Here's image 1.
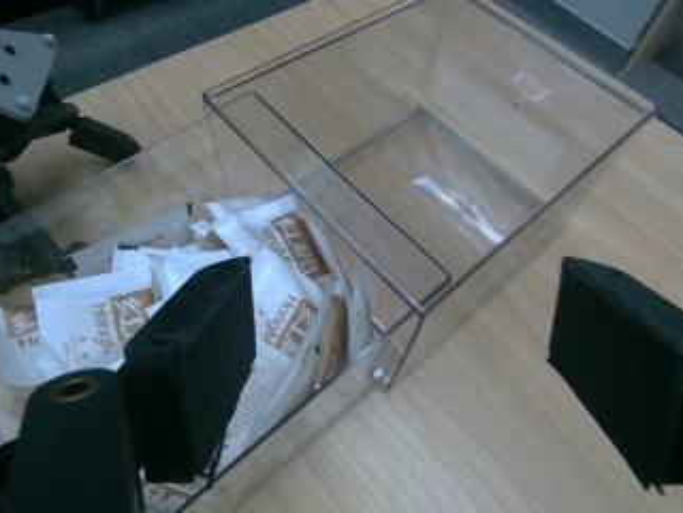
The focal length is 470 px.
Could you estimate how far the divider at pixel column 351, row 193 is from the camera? 210 mm.
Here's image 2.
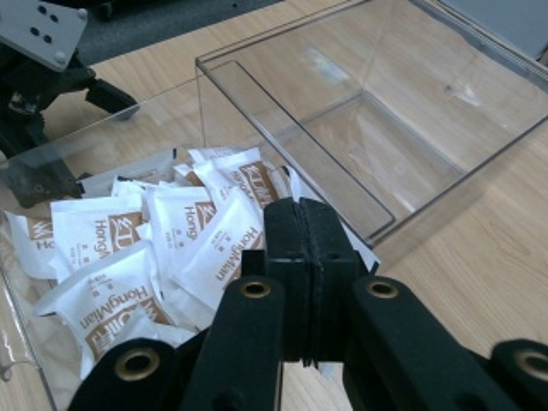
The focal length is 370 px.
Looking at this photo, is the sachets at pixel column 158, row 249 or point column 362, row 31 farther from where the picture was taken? Point column 362, row 31.
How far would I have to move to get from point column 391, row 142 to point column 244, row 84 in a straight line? 181 mm.
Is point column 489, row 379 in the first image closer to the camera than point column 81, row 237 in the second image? No.
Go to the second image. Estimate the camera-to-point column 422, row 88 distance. 334 mm.
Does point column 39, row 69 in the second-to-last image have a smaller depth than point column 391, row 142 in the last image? Yes.
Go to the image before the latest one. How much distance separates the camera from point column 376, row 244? 195 mm.
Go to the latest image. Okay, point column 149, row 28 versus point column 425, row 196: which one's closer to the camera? Point column 425, row 196.
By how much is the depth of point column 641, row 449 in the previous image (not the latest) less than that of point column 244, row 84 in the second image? 151 mm.
